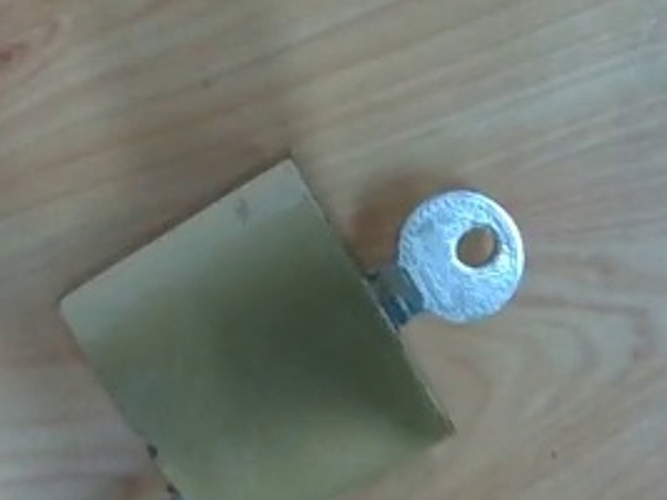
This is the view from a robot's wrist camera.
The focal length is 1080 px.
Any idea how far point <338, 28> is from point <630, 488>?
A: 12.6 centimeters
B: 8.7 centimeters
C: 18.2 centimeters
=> B
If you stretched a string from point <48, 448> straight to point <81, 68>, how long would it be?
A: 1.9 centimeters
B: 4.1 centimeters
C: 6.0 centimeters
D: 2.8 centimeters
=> C
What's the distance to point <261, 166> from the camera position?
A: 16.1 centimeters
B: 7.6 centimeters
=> A
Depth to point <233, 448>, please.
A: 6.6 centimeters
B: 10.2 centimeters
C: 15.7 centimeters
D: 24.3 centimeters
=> C
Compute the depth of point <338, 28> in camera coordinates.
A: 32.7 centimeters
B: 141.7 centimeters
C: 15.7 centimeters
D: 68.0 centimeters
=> C
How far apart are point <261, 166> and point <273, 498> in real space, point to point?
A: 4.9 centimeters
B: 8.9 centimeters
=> A
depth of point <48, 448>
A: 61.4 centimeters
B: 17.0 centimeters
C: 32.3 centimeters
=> B
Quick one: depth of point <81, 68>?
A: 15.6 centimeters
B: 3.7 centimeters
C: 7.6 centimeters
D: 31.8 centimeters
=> A
